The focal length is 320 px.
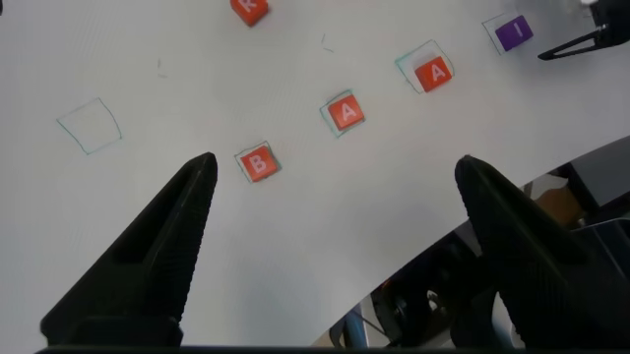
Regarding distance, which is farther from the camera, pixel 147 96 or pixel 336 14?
pixel 336 14

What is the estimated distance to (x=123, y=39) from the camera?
0.34m

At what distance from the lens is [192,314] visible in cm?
34.6

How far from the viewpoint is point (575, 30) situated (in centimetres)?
40.0

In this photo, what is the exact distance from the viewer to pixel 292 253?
1.176 ft

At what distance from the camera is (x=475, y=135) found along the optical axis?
38.4cm

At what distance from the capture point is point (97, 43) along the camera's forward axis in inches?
13.46

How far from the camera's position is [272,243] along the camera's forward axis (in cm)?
35.6

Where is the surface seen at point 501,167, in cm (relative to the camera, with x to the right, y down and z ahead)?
(23.5, -1.0, 38.6)

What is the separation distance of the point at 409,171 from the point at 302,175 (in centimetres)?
12.7

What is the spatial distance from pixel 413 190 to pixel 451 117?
100 mm

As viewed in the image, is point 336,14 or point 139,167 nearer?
point 139,167

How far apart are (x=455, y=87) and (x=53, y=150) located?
0.46 m

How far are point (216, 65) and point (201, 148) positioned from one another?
0.10 m

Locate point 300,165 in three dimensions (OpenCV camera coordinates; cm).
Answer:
(-1.0, -1.2, 36.1)

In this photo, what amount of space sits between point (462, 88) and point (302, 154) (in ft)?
0.69

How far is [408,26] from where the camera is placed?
1.237 feet

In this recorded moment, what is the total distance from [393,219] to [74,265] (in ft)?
1.16

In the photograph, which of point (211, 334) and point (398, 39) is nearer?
point (211, 334)

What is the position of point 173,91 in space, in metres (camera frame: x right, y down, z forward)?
(-0.149, -0.093, 0.349)

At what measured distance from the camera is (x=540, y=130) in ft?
1.29
